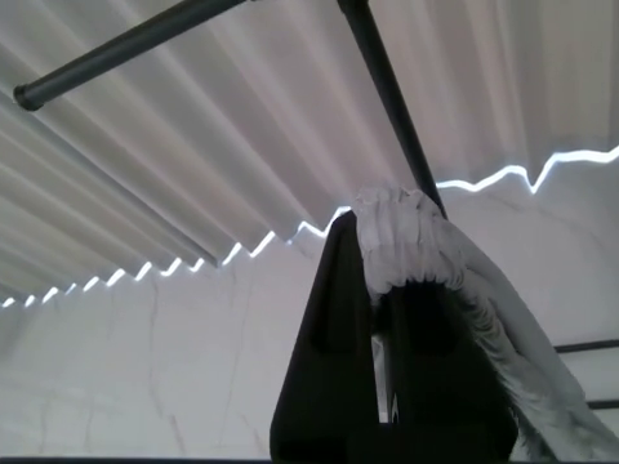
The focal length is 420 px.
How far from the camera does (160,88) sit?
1.20m

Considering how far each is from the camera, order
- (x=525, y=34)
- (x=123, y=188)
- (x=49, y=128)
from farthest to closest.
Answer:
(x=123, y=188) → (x=49, y=128) → (x=525, y=34)

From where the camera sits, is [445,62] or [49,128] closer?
[445,62]

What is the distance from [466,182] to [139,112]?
109.1cm

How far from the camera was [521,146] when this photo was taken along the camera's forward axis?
50.23 inches

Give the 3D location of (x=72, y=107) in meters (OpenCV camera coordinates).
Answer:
(-0.698, -0.368, 1.257)

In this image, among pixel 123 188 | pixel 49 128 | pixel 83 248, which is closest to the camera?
pixel 49 128

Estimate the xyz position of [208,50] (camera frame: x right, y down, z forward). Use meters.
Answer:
(-0.265, -0.475, 1.102)

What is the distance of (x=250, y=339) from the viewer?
155.4 cm

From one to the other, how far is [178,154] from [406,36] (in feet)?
2.64

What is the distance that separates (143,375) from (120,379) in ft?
0.41

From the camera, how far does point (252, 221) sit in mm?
1676

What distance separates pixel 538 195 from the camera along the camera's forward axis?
1.31 metres

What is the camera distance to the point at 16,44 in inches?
43.66

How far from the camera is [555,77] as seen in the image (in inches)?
43.48

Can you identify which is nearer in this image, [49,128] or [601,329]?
[601,329]

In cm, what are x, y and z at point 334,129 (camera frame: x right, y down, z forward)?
(7.9, -31.9, 129.9)

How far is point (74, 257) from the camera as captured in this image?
2.00m

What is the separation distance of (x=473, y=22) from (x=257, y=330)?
1205 mm

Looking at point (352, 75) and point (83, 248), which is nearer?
point (352, 75)

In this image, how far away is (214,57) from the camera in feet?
3.67

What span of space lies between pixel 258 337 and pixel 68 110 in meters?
0.96

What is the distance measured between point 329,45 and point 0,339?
2.40 m
